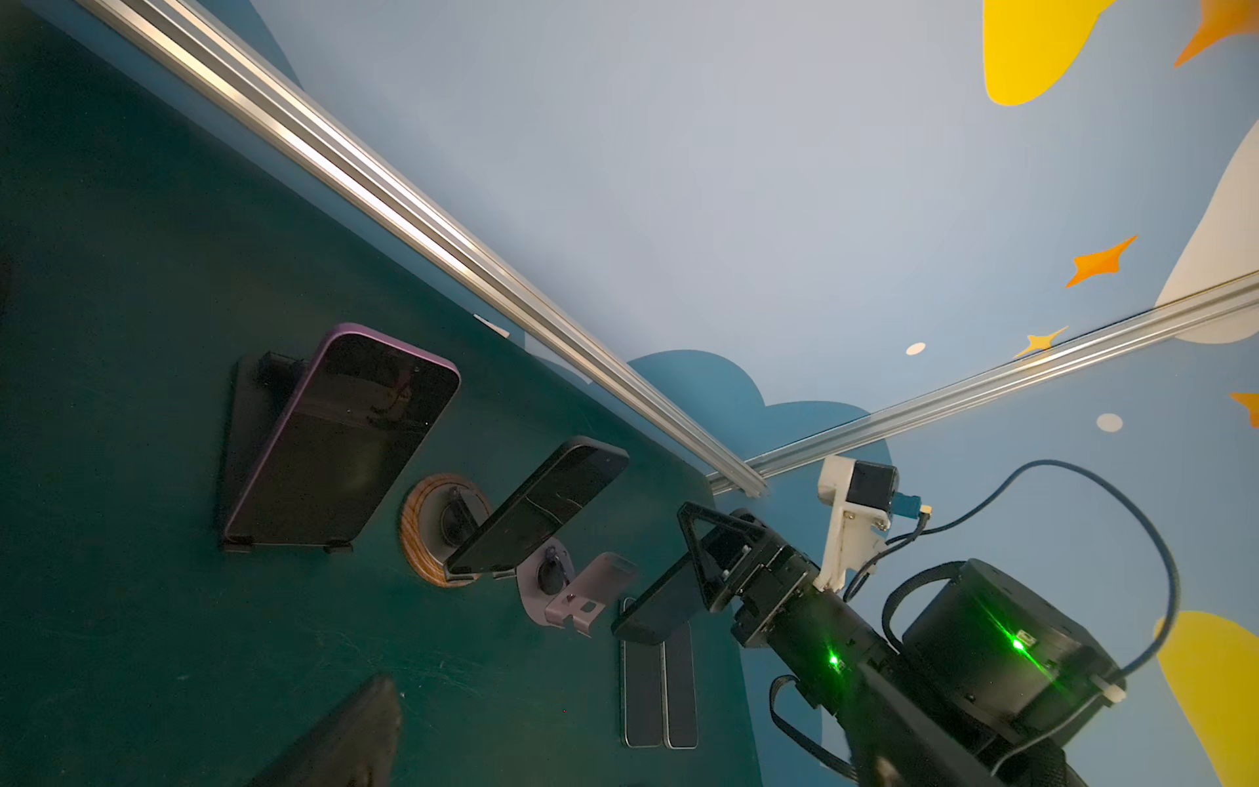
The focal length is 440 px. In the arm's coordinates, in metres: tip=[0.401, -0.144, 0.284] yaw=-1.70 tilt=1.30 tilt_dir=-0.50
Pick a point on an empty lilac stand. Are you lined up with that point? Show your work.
Empty lilac stand: pixel (579, 603)
Going straight down, the gripper lands at: (198, 758)
Gap right in the image ~ 0.221 m
Gap up in the image ~ 0.115 m
Image right, in the arm's axes = (cos(yaw), sin(yaw)) = (cos(-1.70), sin(-1.70)) = (-0.129, -0.992)
Image up, in the arm's axes = (-sin(yaw), cos(yaw)) = (0.992, -0.129)
Move = gap right * image right + gap up * image up = 0.221 * (-0.129, -0.992) + 0.115 * (0.992, -0.129) = (0.086, -0.234) m
New position = tip + move = (0.401, -0.144) + (0.086, -0.234) = (0.487, -0.378) m
Distance to move = sqrt(0.086**2 + (-0.234)**2) = 0.249 m
Lined up (within 0.02 m)? 0.249 >= 0.02, so no
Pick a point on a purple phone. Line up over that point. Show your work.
Purple phone: pixel (339, 435)
Going straight down, the gripper lands at: (198, 758)
Gap right in the image ~ -0.024 m (as if seen from straight overhead; perspective puts the point's pixel right of the landing spot)
Gap up in the image ~ 0.129 m
Image right, in the arm's axes = (cos(yaw), sin(yaw)) = (cos(-1.70), sin(-1.70)) = (-0.129, -0.992)
Image up, in the arm's axes = (-sin(yaw), cos(yaw)) = (0.992, -0.129)
Move = gap right * image right + gap up * image up = -0.024 * (-0.129, -0.992) + 0.129 * (0.992, -0.129) = (0.131, 0.007) m
New position = tip + move = (0.401, -0.144) + (0.131, 0.007) = (0.532, -0.137) m
Distance to move = sqrt(0.131**2 + 0.007**2) = 0.131 m
Lined up before the move (within 0.02 m)? 0.131 >= 0.02, so no
